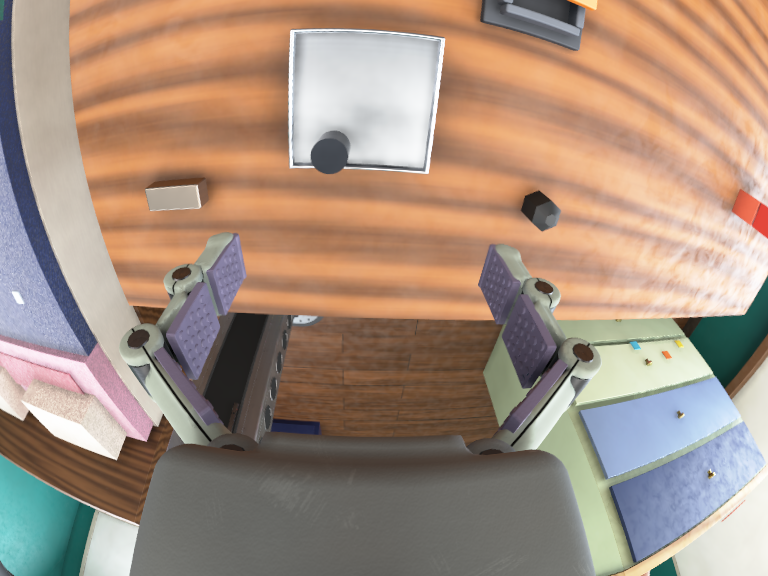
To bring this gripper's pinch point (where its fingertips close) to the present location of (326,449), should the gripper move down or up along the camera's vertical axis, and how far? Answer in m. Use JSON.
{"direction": "down", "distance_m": 0.041}

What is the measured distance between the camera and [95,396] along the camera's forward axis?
85.4 cm

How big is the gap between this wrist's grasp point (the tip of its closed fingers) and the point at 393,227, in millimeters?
167

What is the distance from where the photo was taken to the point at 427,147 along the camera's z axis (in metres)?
0.214

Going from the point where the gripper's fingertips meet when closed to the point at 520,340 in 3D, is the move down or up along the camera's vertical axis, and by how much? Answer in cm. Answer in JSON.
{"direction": "down", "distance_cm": 3.1}

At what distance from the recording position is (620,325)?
4.207ft

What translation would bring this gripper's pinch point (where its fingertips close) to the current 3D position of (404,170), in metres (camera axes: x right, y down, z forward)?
(0.023, -0.070, 0.083)

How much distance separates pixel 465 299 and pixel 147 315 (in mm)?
1317

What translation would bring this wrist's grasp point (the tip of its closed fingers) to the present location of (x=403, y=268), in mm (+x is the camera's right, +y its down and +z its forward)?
(28, -6, 189)

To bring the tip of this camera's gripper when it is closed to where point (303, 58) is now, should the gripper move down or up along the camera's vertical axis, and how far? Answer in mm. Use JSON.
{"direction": "up", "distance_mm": 139}

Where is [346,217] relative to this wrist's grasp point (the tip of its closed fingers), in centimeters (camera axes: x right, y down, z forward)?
(-2.5, -5.1, 15.3)

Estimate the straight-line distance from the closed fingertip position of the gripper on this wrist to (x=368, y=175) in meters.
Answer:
0.154

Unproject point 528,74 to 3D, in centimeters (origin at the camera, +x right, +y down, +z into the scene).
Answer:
(12.0, -17.8, 21.6)

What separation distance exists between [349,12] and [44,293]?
1.097 meters

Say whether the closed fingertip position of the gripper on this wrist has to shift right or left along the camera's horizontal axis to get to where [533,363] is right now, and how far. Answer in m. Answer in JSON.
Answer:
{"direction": "right", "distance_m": 0.057}

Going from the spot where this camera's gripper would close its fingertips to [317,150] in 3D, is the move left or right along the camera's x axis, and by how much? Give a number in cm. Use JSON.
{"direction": "left", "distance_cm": 3.3}

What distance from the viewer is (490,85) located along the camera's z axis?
223 millimetres

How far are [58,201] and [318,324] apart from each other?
1149 millimetres

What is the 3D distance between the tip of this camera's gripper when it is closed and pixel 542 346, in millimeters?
80

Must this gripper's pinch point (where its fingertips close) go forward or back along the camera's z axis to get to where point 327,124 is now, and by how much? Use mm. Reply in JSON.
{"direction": "forward", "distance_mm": 68}
